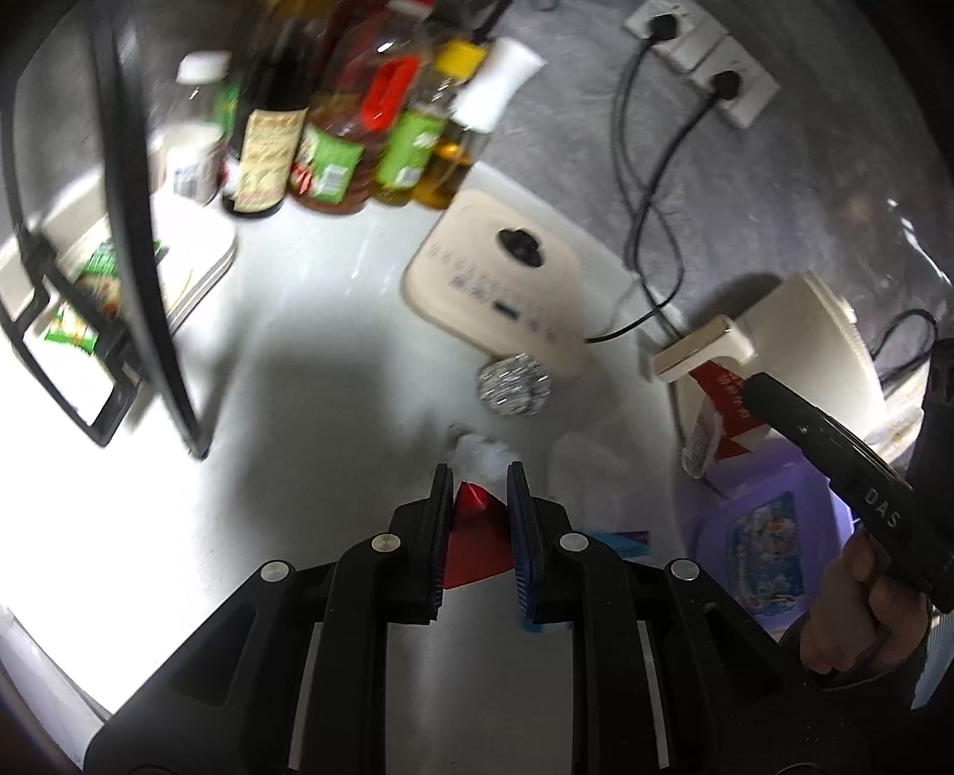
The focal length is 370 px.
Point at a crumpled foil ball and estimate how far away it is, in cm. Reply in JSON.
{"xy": [514, 383], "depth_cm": 25.6}
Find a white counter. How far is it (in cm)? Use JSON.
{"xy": [268, 477], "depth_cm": 17.1}
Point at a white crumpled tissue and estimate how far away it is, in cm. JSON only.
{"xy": [486, 456], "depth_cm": 24.8}
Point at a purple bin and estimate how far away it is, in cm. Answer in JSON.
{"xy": [769, 530], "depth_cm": 22.8}
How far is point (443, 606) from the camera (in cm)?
18.0
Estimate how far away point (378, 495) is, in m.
0.199
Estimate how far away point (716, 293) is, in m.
0.435
